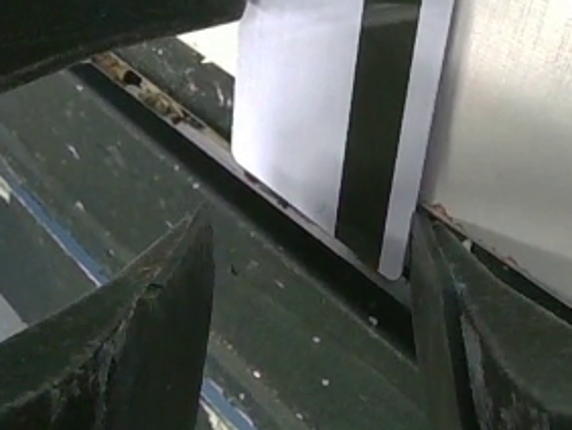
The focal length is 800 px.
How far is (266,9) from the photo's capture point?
0.508 ft

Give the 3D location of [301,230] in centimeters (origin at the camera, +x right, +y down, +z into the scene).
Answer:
(0.4, 0.3, 17.7)

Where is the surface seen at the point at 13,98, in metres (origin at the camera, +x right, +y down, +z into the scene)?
(-0.090, -0.039, 0.267)

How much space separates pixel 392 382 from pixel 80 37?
90 millimetres

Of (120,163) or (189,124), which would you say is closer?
(189,124)

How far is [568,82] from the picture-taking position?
0.363 ft

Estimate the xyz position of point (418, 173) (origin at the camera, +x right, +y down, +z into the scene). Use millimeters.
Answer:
(23, -7, 139)

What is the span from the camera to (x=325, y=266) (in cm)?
17.3

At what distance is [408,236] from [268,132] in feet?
0.132

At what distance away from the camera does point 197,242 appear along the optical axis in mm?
135

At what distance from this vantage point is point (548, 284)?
0.126 meters

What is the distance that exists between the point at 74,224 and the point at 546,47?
18.4 cm

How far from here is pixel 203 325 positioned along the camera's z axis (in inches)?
5.60

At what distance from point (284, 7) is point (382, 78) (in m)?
0.027

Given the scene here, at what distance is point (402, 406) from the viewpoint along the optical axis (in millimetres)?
165

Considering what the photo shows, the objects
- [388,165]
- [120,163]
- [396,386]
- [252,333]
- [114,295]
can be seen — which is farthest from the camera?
[120,163]

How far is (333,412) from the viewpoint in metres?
0.184

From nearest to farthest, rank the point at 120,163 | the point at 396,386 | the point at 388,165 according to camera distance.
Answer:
the point at 388,165
the point at 396,386
the point at 120,163

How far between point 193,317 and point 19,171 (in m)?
0.169

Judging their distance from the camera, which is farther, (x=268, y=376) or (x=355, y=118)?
(x=268, y=376)

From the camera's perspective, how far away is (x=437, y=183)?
13.7cm

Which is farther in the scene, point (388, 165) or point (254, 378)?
point (254, 378)

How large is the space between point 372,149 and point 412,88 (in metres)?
0.016
